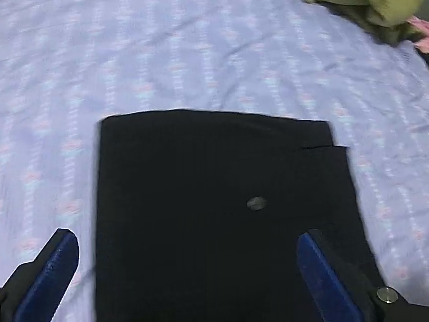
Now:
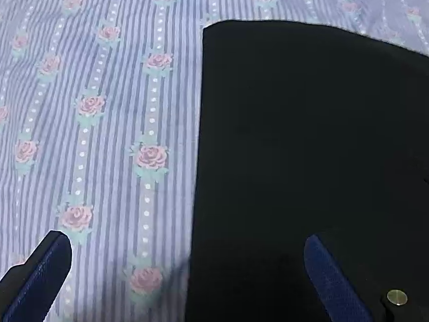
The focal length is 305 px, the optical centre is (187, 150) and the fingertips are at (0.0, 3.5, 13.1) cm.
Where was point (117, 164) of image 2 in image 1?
[50, 212]
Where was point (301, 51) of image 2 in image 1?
[159, 131]
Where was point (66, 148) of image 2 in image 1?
[19, 204]
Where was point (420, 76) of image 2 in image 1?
[255, 132]
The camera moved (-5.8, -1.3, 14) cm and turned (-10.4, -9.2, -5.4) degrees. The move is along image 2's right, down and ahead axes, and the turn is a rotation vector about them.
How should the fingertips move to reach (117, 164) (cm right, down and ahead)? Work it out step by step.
Same point in image 1: (50, 212)
Lens distortion: too large to triangulate
Depth by eye ≈ 21.3 cm
Right of the camera = (x - centre x) × depth / focal length = (117 - 187) × 21.3 / 305 = -4.9 cm
Down from the camera = (y - centre y) × depth / focal length = (164 - 150) × 21.3 / 305 = 1.0 cm
From the fingertips = (right, down, depth) - fingertips = (-4.9, 1.0, 21.3) - (0.0, 3.5, 13.1) = (-4.9, -2.5, 8.2) cm
If I closed now, would that point be between the fingertips? no
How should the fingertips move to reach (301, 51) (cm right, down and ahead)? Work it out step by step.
Same point in image 1: (159, 131)
Lens distortion: too large to triangulate
Depth by eye ≈ 22.0 cm
Right of the camera ≈ 9.0 cm
Down from the camera ≈ -7.8 cm
From the fingertips = (right, down, depth) - fingertips = (9.0, -7.8, 22.0) - (0.0, 3.5, 13.1) = (9.0, -11.3, 8.9) cm
If I closed now, would that point be between the fingertips? no
